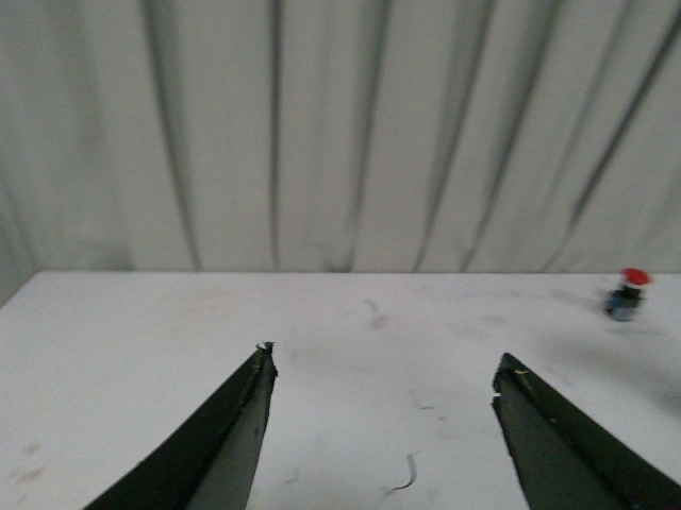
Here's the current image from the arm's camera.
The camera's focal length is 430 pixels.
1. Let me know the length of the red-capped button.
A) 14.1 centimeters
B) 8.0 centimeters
B) 8.0 centimeters
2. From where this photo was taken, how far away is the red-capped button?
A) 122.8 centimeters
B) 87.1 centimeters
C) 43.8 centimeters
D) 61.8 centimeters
D) 61.8 centimeters
